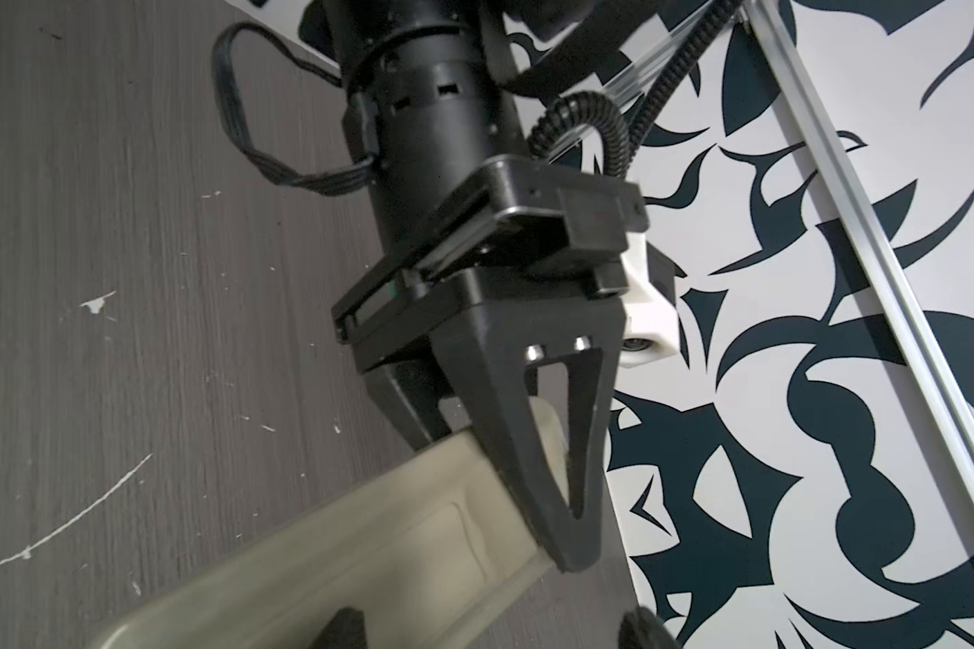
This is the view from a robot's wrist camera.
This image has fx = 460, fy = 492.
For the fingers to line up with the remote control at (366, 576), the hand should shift 3 cm to the left.
